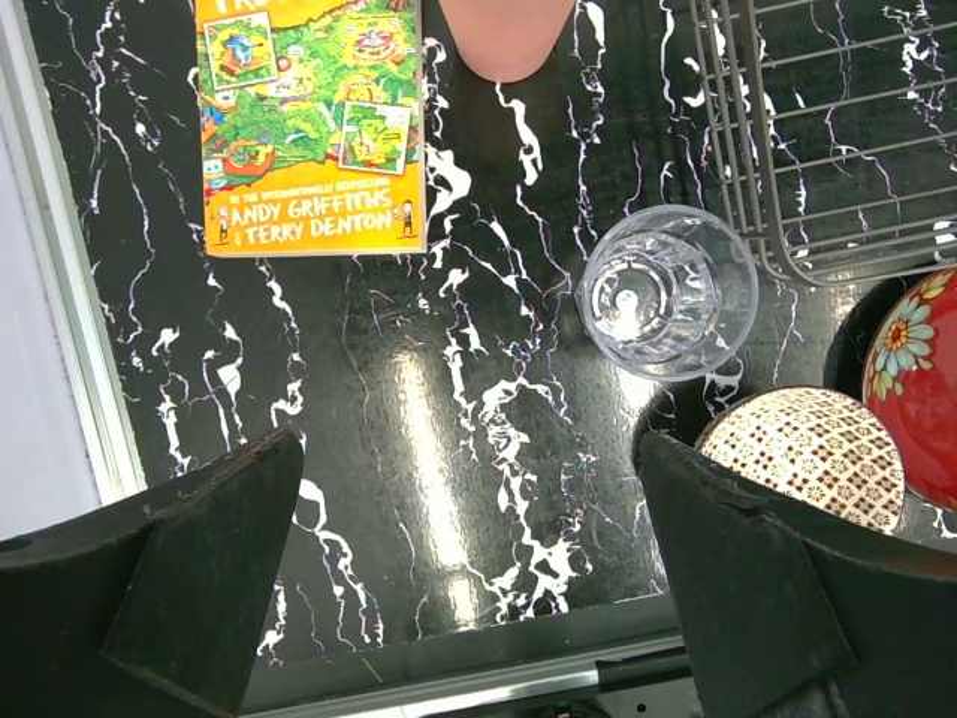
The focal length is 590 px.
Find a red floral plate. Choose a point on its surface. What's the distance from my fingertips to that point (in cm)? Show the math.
Where the fingertips would meet: at (473, 440), depth: about 14.9 cm
Red floral plate: at (912, 358), depth: about 35.7 cm
Forward = object depth - fingertip depth = 35.7 - 14.9 = 20.8 cm
Right of the fingertips: about 26.9 cm
Down from the fingertips: about -2.3 cm
Total distance = sqrt(forward^2 + right^2 + down^2) = sqrt(20.8^2 + 26.9^2 + (-2.3)^2) = 34.1 cm
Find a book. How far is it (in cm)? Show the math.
Location: (310, 100)
Opposite edges: (200, 129), (420, 123)
Span in the image = sqrt((420 - 200)^2 + (129 - 123)^2) = 220 px
Real span: about 13.0 cm
Distance from the camera = focal length * real span / span in the image = 590 * 13.0 / 220 = 34.9 cm
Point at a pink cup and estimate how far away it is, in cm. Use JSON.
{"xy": [506, 38], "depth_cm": 28.3}
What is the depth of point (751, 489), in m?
0.10
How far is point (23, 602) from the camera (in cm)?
5.7
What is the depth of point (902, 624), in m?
0.06
